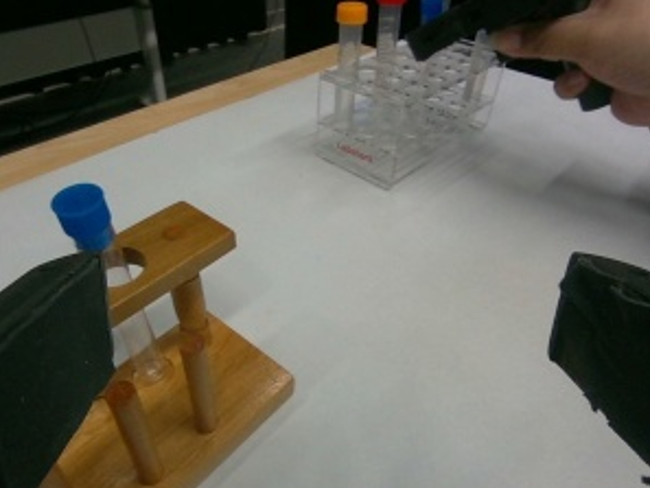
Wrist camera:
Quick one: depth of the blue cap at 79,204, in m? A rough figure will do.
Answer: ~0.15 m.
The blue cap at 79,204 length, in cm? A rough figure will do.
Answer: ~2 cm.
